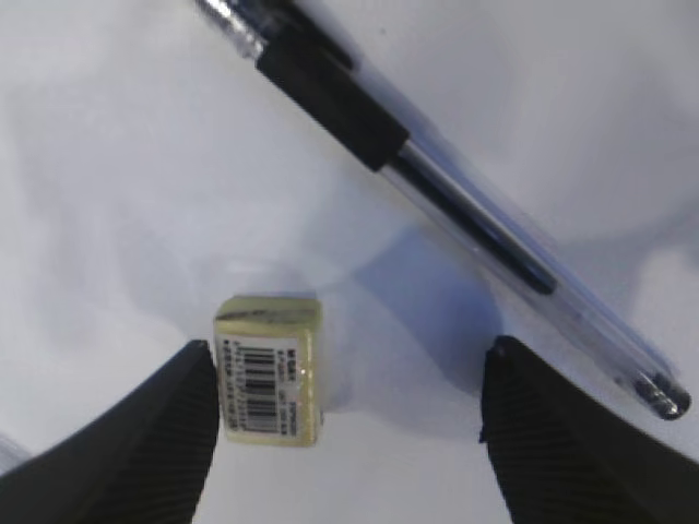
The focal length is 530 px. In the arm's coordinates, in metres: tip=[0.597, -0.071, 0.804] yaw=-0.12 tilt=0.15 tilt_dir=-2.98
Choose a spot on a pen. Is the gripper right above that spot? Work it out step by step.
Pen: at (273, 33)
Going straight down, the gripper lands at: (350, 336)
Offset right in the picture ≈ -0.015 m
Offset up in the picture ≈ 0.067 m
Picture right, in the arm's axes = (cos(yaw), sin(yaw)) = (cos(-0.12), sin(-0.12)) = (0.993, -0.120)
Picture up, in the arm's axes = (-sin(yaw), cos(yaw)) = (0.120, 0.993)
Move = offset right · picture right + offset up · picture up = -0.015 · (0.993, -0.120) + 0.067 · (0.120, 0.993) = (-0.007, 0.068) m
Goal = tip + move = (0.597, -0.071) + (-0.007, 0.068) = (0.590, -0.003) m
Distance to move = √((-0.007)² + 0.068²) = 0.068 m
Lined up (within 0.02 m)? 0.068 ≥ 0.02, so no
